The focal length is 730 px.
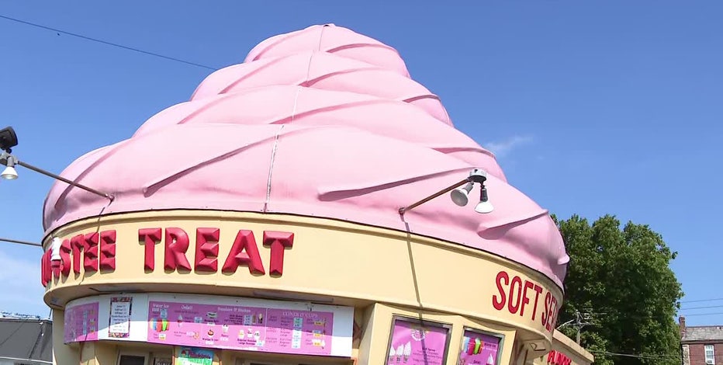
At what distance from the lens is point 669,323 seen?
50.8 m

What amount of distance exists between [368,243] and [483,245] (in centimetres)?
264

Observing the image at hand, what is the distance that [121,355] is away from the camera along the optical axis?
15.4 meters

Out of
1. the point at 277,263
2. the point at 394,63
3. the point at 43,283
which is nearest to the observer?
the point at 277,263

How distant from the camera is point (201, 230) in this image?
13.4m

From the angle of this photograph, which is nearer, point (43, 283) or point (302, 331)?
point (302, 331)

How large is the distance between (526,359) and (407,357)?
6420 mm

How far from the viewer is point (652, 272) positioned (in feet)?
163

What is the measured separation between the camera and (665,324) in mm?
50531

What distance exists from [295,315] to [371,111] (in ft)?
17.3

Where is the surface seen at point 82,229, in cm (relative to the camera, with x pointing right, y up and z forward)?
(-576, -97, 1498)

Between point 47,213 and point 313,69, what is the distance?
7.19m

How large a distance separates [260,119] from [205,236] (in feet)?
11.6

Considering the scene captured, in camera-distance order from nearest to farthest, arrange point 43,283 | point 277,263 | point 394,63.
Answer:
point 277,263
point 43,283
point 394,63

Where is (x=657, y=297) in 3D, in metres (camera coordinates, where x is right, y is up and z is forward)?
(20.27, -7.89, 49.66)

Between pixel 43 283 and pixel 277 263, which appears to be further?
pixel 43 283

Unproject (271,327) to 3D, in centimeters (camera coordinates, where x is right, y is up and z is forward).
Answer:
(-169, -271, 1358)

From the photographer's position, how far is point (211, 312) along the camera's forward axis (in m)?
13.7

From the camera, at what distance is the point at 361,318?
14.1m

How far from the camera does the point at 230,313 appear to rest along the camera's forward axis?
13664 mm

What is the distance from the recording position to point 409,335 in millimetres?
13961

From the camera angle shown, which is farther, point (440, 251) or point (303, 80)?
point (303, 80)

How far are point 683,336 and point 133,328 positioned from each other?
211ft
